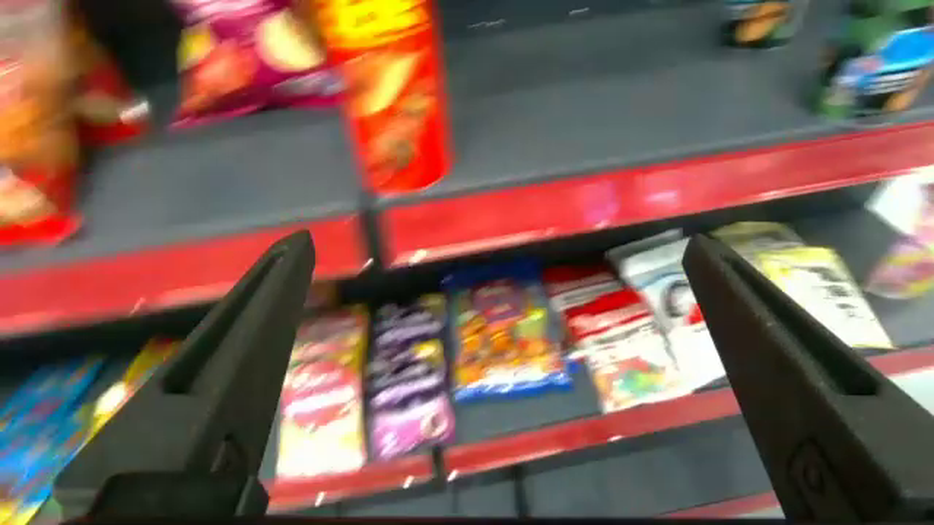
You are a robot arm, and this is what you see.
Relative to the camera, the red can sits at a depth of 11 in.
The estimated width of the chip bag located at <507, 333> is 6 in.
